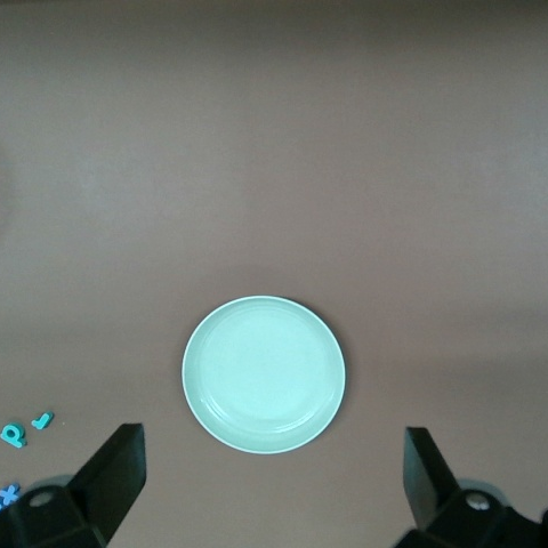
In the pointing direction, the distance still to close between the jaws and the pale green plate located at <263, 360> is 38.4 centimetres.
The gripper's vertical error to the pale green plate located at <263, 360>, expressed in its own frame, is 9.1 centimetres down.
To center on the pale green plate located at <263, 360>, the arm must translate left.
